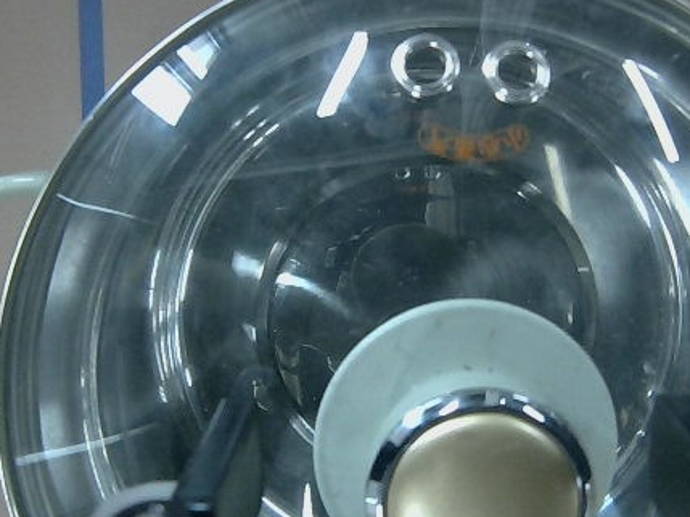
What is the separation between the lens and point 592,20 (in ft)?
0.598

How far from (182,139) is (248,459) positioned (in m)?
0.096

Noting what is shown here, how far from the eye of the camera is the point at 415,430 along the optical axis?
0.145m

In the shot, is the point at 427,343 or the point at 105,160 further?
the point at 105,160

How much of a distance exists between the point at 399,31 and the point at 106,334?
11.4 centimetres

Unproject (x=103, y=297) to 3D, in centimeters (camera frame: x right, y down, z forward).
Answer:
(-6.5, 1.0, 20.9)

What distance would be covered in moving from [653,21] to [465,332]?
3.58 inches

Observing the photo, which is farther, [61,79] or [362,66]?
[61,79]

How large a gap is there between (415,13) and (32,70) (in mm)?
205

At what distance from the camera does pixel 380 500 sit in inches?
5.74

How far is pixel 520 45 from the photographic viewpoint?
18.0 cm

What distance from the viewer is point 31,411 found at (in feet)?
0.663

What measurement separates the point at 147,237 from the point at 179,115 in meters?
0.037

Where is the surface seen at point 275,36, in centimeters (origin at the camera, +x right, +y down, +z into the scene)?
(-1.7, -5.5, 18.9)

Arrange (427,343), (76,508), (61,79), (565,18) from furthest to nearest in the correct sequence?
(61,79) → (76,508) → (565,18) → (427,343)

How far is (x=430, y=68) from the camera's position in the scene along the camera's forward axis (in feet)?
0.600

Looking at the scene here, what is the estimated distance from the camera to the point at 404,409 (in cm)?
15.3

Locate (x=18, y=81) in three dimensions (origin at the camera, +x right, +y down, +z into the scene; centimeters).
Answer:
(-13.7, -7.5, 32.6)

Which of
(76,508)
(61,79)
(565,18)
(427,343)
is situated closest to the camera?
(427,343)

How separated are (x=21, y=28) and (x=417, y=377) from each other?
25.2cm

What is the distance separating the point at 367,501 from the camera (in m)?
0.148

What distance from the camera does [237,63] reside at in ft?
0.627

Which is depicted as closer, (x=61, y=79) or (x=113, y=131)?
(x=113, y=131)
